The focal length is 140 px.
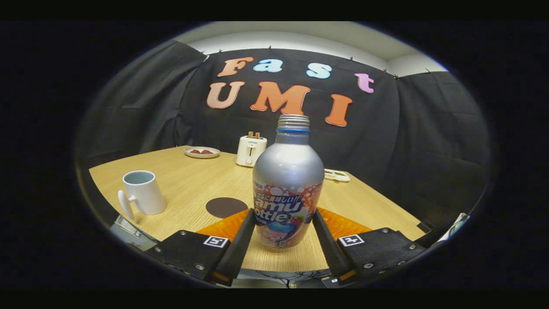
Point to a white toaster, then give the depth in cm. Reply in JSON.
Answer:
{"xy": [251, 150], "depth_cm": 63.2}

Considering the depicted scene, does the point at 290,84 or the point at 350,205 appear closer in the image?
the point at 350,205

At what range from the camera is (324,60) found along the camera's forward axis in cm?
72.1

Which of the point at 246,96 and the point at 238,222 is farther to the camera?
the point at 246,96

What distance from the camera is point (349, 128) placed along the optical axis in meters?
0.757

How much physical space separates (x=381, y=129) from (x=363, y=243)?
0.943m

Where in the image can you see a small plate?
(201, 152)

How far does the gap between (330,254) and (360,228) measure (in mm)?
39

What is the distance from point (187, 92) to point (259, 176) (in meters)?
1.237

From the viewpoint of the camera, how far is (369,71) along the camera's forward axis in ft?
2.165

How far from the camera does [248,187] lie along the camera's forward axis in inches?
16.51

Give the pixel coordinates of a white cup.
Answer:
[142, 192]

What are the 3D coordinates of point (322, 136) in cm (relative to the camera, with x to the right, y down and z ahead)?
(28.4, -12.5, 80.1)

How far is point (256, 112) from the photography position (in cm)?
86.8

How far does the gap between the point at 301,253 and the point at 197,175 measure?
0.420 m

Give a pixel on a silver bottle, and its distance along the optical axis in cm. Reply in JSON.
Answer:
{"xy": [288, 181], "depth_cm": 10.5}

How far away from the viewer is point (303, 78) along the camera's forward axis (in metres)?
0.776

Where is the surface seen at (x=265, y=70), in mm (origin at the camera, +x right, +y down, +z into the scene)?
(-66, -676, 820)

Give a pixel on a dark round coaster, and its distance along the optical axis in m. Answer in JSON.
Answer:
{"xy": [227, 207], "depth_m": 0.278}

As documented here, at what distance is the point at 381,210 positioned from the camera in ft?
1.035

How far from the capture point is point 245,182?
456 millimetres

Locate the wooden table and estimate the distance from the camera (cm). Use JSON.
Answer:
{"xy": [188, 181], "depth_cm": 36.7}

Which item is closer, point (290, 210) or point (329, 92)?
point (290, 210)
